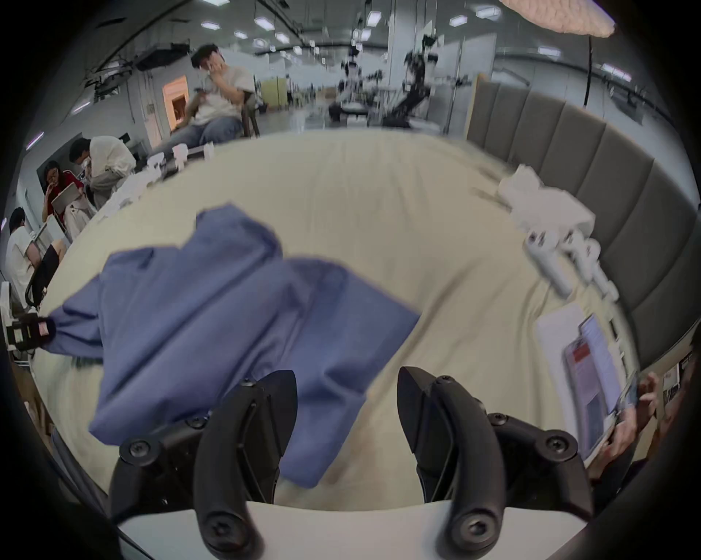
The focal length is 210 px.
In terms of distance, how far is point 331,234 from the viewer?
271 mm

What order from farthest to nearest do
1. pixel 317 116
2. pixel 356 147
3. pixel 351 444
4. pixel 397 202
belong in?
pixel 317 116, pixel 356 147, pixel 397 202, pixel 351 444

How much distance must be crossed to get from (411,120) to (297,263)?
2.529 meters

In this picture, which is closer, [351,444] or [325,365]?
[351,444]

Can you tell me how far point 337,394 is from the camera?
5.91 inches

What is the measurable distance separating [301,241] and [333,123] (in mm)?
3900

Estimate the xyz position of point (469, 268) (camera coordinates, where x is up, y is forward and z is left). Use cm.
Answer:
(1.6, 23.9, -15.3)

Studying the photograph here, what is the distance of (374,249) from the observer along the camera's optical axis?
255 mm

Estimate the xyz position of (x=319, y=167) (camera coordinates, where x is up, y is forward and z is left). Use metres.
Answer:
(0.256, 0.422, 0.071)

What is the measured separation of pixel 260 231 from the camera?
0.839 feet

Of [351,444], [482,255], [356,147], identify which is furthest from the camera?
[356,147]

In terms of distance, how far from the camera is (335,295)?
21.1 centimetres

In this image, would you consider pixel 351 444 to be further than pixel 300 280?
No

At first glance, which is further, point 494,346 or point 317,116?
point 317,116

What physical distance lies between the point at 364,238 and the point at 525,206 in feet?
1.235

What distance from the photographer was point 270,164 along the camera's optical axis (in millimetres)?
450

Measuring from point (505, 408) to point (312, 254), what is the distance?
269mm

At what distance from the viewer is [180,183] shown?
0.440 m

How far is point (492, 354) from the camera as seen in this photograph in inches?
6.62

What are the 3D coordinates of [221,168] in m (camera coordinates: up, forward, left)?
(0.323, 0.468, 0.374)

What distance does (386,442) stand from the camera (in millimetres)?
127

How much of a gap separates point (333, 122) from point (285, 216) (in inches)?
154.20

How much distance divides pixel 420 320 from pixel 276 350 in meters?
0.141
